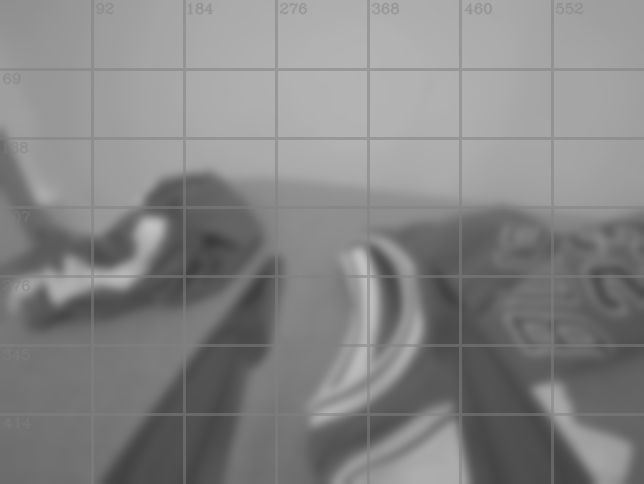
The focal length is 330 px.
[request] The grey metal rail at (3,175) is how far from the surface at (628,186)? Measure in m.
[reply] Approximately 1.279m.
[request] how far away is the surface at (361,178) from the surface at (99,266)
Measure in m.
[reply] Straight line: 0.494m.
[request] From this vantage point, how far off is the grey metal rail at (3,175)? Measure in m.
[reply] 0.739m or so.
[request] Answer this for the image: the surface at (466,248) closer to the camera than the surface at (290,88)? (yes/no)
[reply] Yes.
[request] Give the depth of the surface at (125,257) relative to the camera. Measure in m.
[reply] 0.256m from the camera.
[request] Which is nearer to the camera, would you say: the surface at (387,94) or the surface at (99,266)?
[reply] The surface at (99,266) is nearer the lens.
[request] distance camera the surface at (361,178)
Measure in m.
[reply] It's roughly 0.659m from the lens.
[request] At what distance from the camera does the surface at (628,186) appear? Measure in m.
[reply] I'd say 0.546m.
